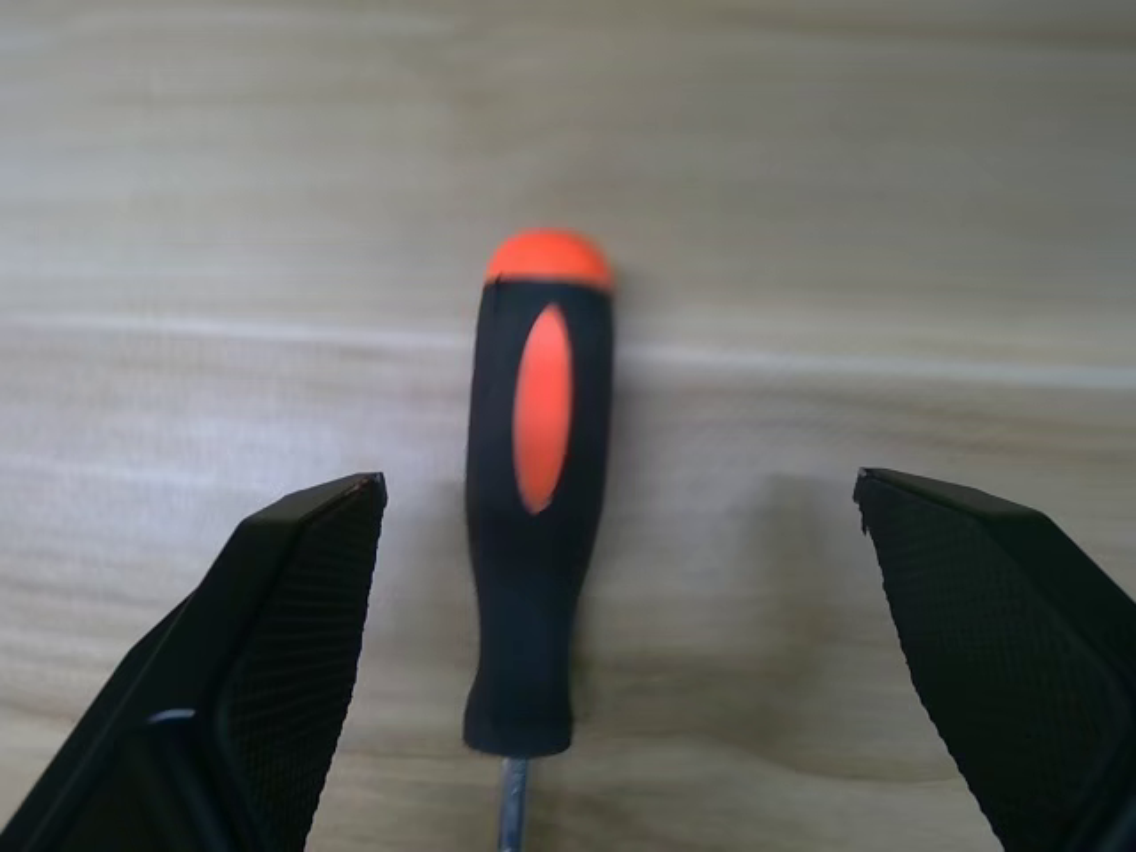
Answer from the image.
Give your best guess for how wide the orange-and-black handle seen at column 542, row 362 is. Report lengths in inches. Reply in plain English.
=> The orange-and-black handle seen at column 542, row 362 has a width of 0.9 inches.
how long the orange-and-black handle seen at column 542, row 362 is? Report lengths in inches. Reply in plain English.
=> The estimate for the length of the orange-and-black handle seen at column 542, row 362 is 3.7 inches.
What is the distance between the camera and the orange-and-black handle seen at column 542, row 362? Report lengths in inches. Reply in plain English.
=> The depth at the orange-and-black handle seen at column 542, row 362 is 4.8 inches.
